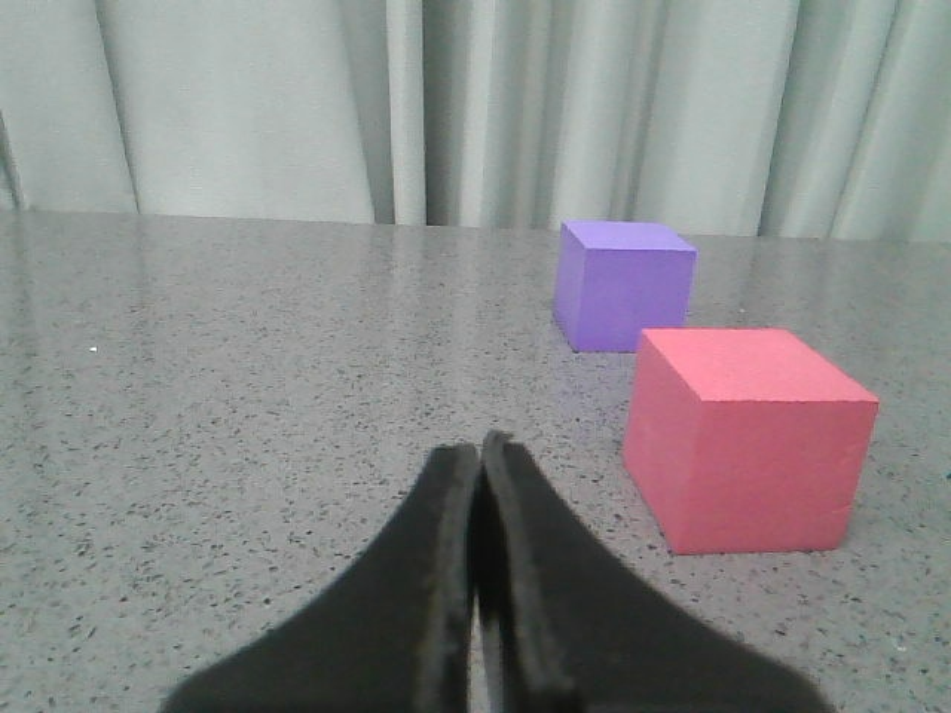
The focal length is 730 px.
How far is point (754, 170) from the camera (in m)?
0.65
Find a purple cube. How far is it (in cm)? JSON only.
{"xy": [626, 274], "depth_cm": 38.7}
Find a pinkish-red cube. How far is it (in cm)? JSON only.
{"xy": [748, 437], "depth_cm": 23.4}
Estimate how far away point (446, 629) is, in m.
0.07
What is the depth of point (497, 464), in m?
0.11
